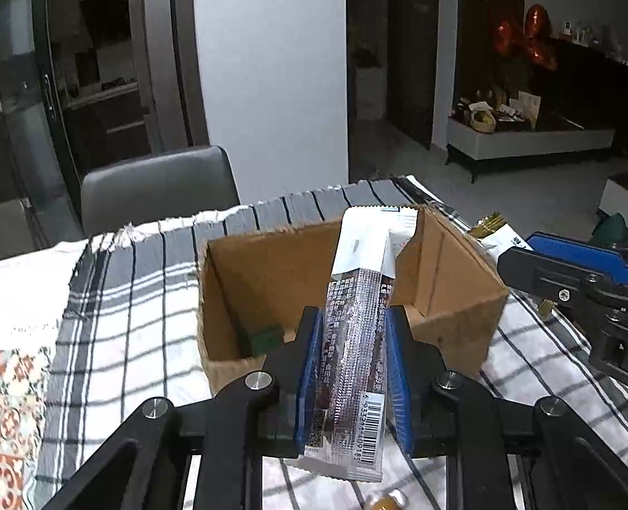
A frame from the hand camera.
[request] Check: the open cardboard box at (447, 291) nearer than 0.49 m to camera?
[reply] Yep
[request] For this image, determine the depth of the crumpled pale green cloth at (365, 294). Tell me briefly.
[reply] I can't answer that: there isn't a crumpled pale green cloth in the photo.
